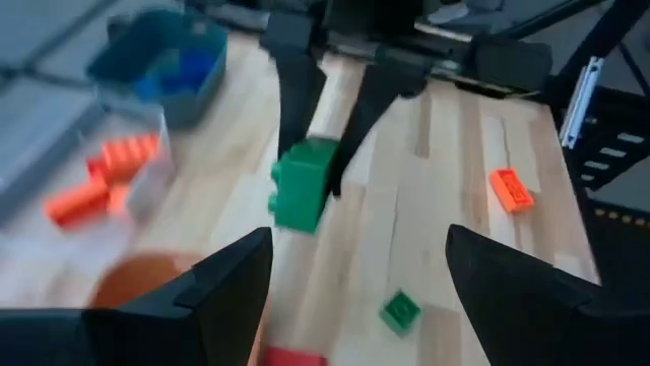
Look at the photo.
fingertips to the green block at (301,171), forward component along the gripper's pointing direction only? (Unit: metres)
Something like 0.038 metres.
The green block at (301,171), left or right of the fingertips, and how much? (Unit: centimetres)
Roughly 2.2 centimetres to the left.
